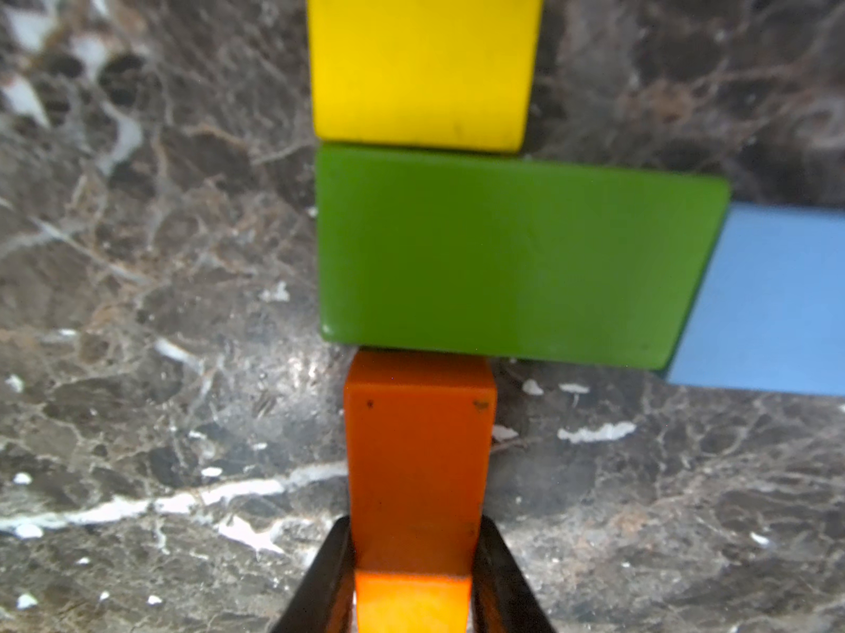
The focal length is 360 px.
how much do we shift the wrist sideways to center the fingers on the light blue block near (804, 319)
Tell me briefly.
Something like 0.063 metres to the right.
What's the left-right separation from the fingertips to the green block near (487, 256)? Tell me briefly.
Looks like 0.011 metres to the right.
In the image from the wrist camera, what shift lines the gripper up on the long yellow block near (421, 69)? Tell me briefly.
Jog 0.001 metres to the right and 0.095 metres up.
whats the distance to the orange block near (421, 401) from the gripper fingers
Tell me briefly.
0.047 metres in a straight line.
